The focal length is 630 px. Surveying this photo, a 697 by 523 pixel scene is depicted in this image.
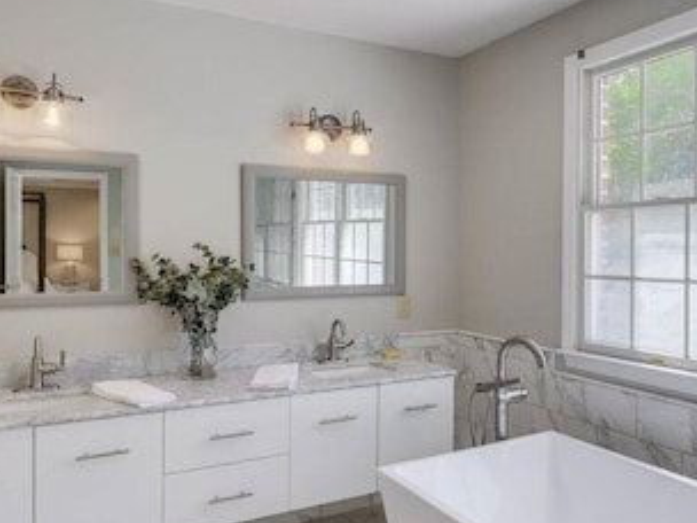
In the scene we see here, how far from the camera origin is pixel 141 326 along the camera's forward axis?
306 centimetres

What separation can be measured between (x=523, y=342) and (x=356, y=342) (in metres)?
1.03

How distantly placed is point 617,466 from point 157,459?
176 cm

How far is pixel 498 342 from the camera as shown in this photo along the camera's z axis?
341 centimetres

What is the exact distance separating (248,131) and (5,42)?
1.05 meters

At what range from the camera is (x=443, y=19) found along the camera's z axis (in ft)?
10.3

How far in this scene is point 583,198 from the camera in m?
2.94

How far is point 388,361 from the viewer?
3.40 m

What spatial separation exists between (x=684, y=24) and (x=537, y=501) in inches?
78.1

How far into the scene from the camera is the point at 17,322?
285 cm

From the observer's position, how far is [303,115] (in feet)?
11.1

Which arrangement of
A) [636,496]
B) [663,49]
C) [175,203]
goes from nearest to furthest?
[636,496]
[663,49]
[175,203]

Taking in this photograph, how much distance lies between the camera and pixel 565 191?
2.97 meters

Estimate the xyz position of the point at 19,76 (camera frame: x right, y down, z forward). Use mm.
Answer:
(-1346, -767, 2829)

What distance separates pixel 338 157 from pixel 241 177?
550mm

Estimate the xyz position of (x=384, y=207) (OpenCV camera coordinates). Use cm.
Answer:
(22, -30, 360)

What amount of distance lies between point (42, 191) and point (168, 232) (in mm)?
535

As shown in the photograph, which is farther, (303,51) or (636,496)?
(303,51)

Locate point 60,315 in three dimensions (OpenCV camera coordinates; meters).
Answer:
(-1.23, 0.24, 2.92)

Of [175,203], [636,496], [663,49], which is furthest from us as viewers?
[175,203]

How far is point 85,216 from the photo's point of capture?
295 centimetres

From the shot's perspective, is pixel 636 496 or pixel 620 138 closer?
pixel 636 496

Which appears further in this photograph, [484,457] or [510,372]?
[510,372]
